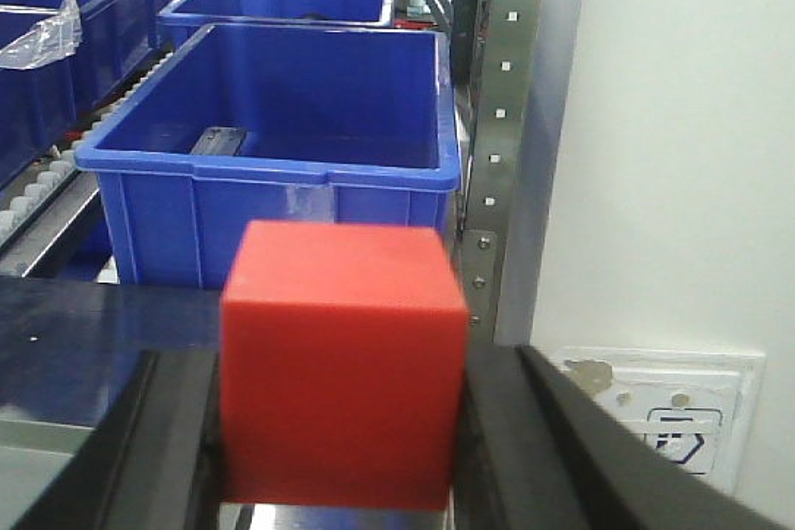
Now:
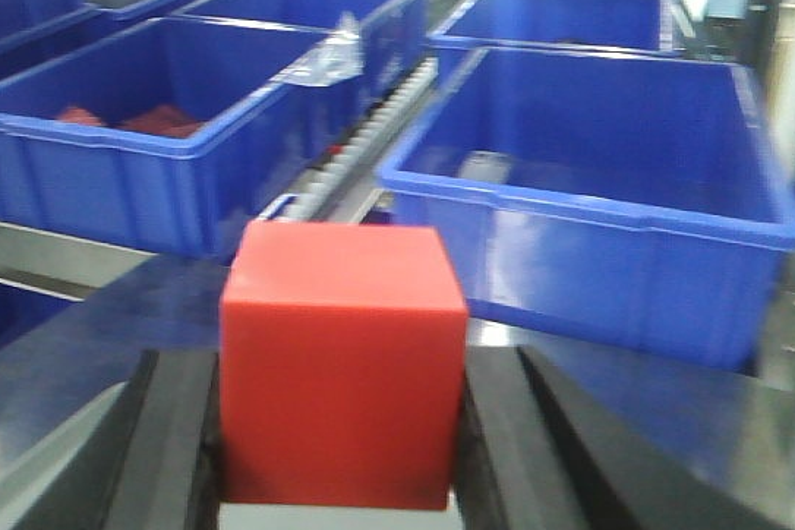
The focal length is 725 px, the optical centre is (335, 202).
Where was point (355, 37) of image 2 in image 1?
[73, 16]
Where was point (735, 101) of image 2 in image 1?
[435, 65]
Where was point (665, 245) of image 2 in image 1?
[347, 198]
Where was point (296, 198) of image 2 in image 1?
[23, 189]
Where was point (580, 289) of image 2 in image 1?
hidden
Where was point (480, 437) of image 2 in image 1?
on the gripper
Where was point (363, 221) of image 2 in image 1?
[92, 206]
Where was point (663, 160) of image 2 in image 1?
[387, 123]
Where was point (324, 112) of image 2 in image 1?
[53, 96]
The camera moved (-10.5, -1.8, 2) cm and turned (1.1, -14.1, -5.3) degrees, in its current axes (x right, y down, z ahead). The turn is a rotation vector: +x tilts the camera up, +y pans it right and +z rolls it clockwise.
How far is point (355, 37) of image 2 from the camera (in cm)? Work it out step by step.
Same point in image 1: (73, 16)
Lens distortion: small
With the camera's turn undone = (73, 16) rotated by (-1.1, 14.1, 5.3) degrees = (279, 26)
Shift in x = 279 − 355 = -76 px
Pixels from centre = 279 − 335 = -56 px
Depth = (focal length × move right − pixels from centre × move ahead) ÷ shift = (725 × (-10.5) − (-56) × 2) ÷ (-76) = (-7612.5 − (-112)) ÷ (-76) = -7500.5 ÷ (-76) = 98.7 cm
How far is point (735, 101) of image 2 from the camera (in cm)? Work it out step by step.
Same point in image 1: (435, 65)
Lens distortion: small
With the camera's turn undone = (435, 65) rotated by (-1.1, 14.1, 5.3) degrees = (639, 89)
Shift in x = 639 − 735 = -96 px
Pixels from centre = 639 − 335 = 304 px
Depth = (focal length × move right − pixels from centre × move ahead) ÷ shift = (725 × (-10.5) − 304 × 2) ÷ (-96) = (-7612.5 − 608) ÷ (-96) = -8220.5 ÷ (-96) = 85.6 cm
